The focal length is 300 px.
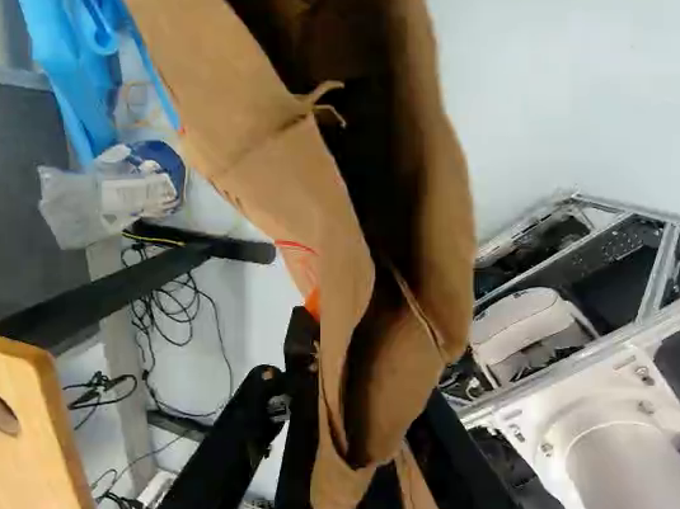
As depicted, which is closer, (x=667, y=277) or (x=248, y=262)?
(x=667, y=277)

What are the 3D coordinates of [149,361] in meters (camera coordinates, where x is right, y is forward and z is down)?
(-0.827, 1.314, 0.464)

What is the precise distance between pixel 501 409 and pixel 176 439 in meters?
1.55

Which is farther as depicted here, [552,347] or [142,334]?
[142,334]

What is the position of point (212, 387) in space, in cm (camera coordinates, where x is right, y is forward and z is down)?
(-53.1, 127.5, 55.9)

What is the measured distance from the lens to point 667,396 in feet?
1.10

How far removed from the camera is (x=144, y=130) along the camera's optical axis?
3.215 feet

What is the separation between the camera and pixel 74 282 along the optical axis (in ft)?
3.28

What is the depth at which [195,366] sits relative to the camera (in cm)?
126.2

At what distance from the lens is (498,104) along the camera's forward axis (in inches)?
30.11

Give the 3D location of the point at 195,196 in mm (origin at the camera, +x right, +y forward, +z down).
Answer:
(-495, 1028, -200)

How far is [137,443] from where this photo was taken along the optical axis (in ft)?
4.49

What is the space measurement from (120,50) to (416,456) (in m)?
1.29

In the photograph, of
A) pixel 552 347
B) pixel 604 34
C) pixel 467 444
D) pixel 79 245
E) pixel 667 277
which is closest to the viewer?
pixel 467 444

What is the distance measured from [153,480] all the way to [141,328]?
2.639 ft

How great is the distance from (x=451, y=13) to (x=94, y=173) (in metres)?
0.98

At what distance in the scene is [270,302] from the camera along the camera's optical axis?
1.09 metres

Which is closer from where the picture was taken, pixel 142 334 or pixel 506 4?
pixel 506 4

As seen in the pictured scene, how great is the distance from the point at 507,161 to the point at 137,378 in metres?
1.63

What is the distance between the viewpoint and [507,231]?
80.6cm

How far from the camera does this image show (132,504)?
132.2 cm

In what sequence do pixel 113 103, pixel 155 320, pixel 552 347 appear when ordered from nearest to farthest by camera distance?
1. pixel 552 347
2. pixel 113 103
3. pixel 155 320

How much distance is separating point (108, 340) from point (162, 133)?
0.81m
